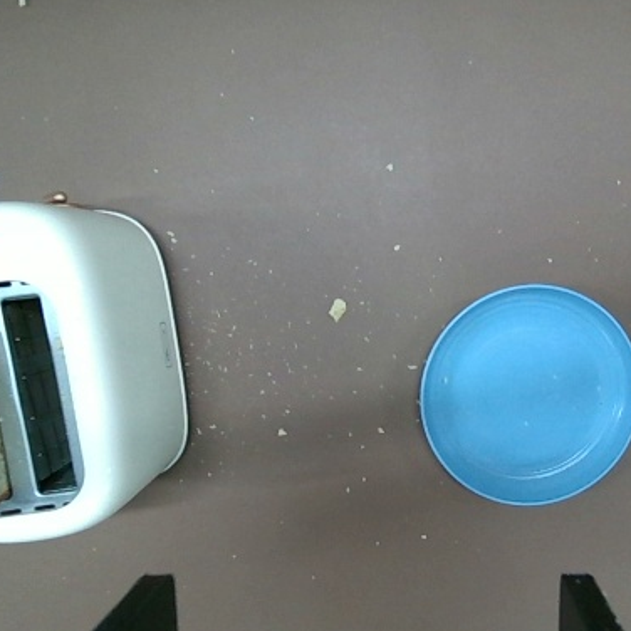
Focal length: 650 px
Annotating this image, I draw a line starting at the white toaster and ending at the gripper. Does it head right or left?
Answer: Right
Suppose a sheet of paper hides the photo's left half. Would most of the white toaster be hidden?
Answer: Yes
